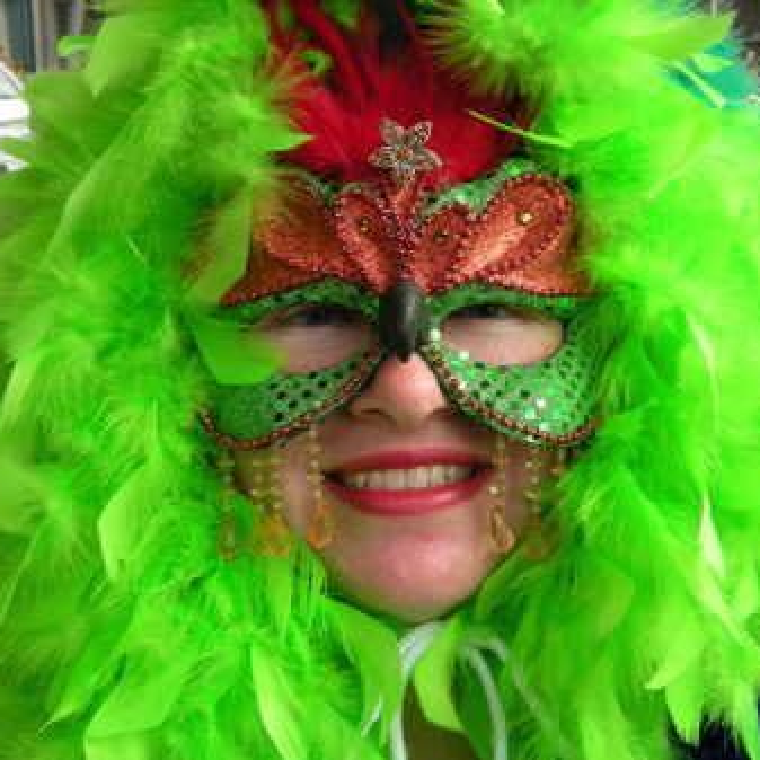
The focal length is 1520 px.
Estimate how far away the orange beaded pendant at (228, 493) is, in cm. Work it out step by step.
Opposite edges: (227, 449), (227, 559)
True span ≈ 4.1 cm
Apparent span = 559 − 449 = 110 px
Depth = focal length × true span / apparent span = 1520 × 4.1 / 110 = 56.7 cm
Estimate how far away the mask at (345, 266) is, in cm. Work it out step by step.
Opposite edges: (225, 301), (589, 301)
True span ≈ 13.1 cm
Apparent span = 589 − 225 = 364 px
Depth = focal length × true span / apparent span = 1520 × 13.1 / 364 = 54.7 cm
